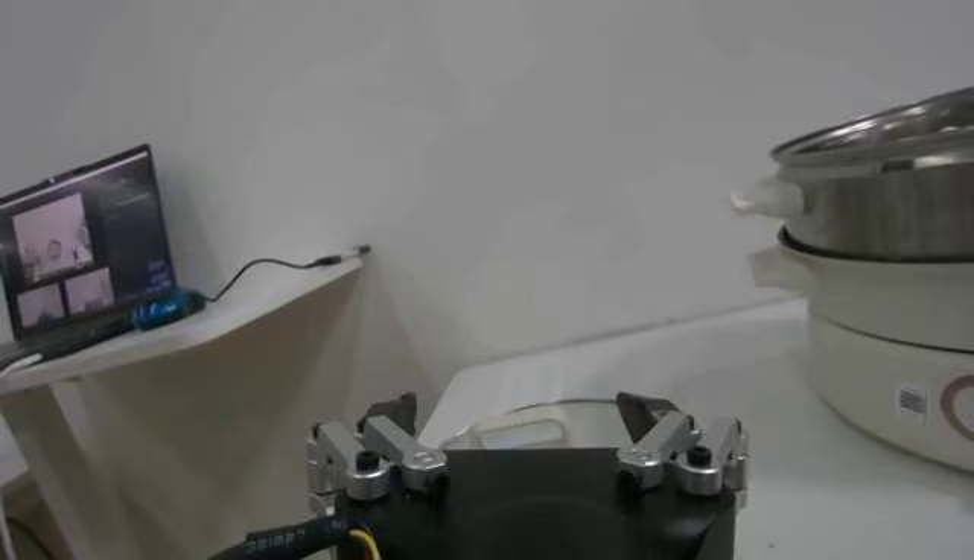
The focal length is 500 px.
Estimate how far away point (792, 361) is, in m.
0.513
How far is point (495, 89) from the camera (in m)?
0.669
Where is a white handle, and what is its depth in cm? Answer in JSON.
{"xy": [772, 198], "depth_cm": 36.9}
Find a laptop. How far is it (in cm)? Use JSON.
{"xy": [85, 260], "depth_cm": 81.1}
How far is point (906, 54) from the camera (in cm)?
56.8
